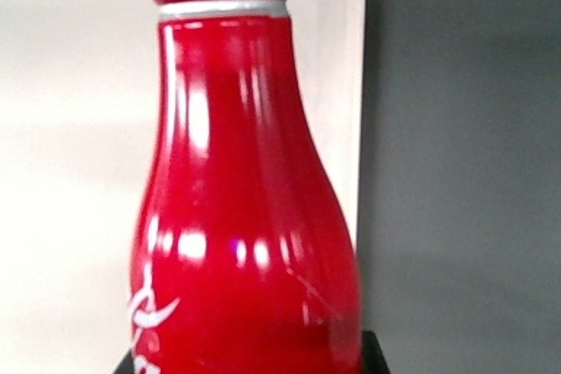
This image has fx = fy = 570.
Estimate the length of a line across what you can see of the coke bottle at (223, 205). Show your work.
Real size ≈ 4.1 cm
Edges: (143, 205), (338, 205)
Size in pixels = 338 − 143 = 195 px
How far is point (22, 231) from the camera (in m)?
0.319
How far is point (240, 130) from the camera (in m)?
0.109
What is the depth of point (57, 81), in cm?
30.1
